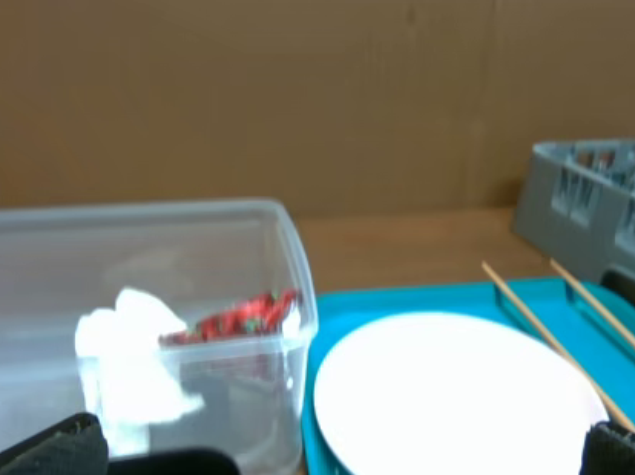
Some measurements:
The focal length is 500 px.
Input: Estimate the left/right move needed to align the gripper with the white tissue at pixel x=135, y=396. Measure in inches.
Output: Left 4.0 inches.
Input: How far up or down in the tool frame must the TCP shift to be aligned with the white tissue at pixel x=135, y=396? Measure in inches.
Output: Down 3.5 inches.
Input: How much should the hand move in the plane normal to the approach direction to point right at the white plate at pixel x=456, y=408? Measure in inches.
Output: Right 2.9 inches, then down 6.4 inches.
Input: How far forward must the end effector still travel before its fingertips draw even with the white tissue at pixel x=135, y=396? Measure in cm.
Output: Approx. 11.6 centimeters.
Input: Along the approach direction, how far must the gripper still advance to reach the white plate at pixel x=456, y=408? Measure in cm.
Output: Approx. 18.9 centimeters.
